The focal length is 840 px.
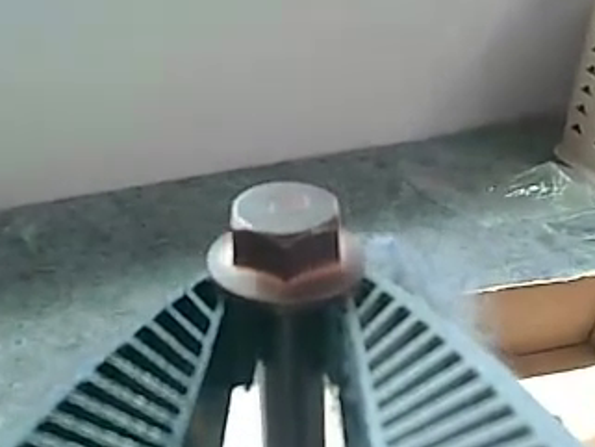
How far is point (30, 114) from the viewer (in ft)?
1.597

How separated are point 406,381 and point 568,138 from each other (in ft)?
1.915

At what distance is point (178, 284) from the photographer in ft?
1.541

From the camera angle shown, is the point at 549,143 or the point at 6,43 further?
the point at 549,143

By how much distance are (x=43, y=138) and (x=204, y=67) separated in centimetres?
10.7

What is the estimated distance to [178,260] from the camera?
487 mm

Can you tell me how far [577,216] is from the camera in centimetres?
57.0

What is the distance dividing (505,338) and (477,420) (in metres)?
0.358

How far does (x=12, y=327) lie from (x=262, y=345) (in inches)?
13.46

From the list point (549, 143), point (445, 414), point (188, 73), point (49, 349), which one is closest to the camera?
point (445, 414)

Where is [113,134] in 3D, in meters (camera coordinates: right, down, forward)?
(-0.115, -0.056, 0.521)

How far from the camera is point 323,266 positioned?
11.5 centimetres

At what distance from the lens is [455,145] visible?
0.650m

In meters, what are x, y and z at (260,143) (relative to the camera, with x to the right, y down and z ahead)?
(-0.026, -0.055, 0.578)

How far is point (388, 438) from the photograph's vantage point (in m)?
0.093

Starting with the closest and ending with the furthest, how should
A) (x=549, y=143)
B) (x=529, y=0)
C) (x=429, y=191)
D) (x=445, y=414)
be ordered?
1. (x=445, y=414)
2. (x=429, y=191)
3. (x=529, y=0)
4. (x=549, y=143)

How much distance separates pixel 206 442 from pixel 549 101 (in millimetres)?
649

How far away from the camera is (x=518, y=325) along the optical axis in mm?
435

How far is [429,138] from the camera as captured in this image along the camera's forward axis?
0.654 metres

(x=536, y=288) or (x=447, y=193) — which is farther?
(x=447, y=193)

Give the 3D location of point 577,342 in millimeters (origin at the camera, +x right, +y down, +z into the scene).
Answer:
(152, 64, 460)

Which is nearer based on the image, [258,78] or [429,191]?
[258,78]

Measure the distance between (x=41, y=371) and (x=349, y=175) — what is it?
10.48 inches
